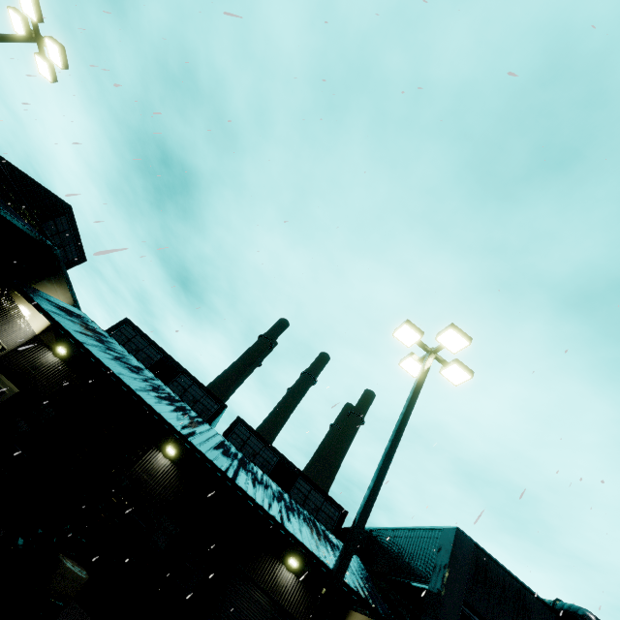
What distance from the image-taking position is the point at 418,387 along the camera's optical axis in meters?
8.21

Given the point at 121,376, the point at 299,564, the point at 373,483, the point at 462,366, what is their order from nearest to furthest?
the point at 373,483 → the point at 462,366 → the point at 121,376 → the point at 299,564

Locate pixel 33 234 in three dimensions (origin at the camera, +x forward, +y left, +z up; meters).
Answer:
(14.65, 13.07, 3.55)

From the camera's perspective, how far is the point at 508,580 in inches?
563

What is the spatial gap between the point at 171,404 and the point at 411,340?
14.1 m

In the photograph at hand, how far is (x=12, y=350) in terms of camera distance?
18391 mm

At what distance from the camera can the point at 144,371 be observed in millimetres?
19453

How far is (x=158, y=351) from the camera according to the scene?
80.3 feet

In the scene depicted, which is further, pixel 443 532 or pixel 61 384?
pixel 61 384

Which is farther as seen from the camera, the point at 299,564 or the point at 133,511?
the point at 299,564

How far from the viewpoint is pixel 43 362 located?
18609mm

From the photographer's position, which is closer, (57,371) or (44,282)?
(44,282)

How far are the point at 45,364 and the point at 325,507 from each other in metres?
20.8

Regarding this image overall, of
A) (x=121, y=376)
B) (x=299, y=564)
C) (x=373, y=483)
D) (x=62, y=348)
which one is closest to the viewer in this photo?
(x=373, y=483)

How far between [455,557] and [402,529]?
4.60 meters

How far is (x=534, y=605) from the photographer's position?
14.1 meters

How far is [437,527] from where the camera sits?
15570mm

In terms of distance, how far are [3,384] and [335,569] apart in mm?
21415

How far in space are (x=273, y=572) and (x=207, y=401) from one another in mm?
11617

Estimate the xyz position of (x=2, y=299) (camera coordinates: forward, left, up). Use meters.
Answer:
(15.76, 15.63, 0.52)

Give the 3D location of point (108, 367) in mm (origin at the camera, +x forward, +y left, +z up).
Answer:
(14289, 9266, -2657)

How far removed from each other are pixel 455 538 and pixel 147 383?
56.8ft

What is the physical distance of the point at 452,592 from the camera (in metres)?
13.0
